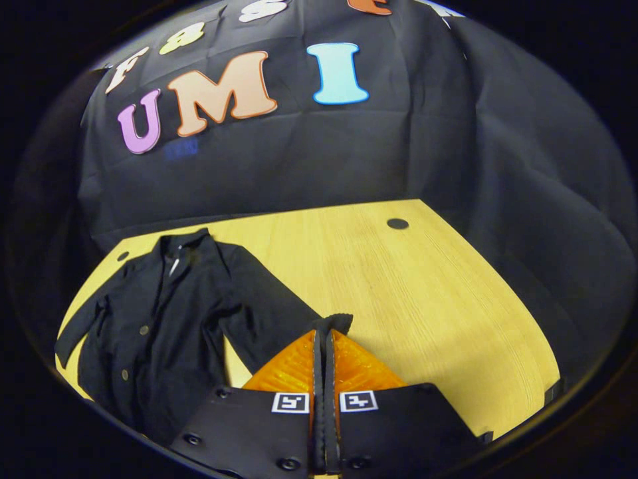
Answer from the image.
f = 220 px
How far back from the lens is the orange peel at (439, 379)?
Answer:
I can't see the orange peel here.
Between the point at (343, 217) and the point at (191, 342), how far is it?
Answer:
Around 44.0 centimetres.
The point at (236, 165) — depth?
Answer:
About 67.0 centimetres from the camera.
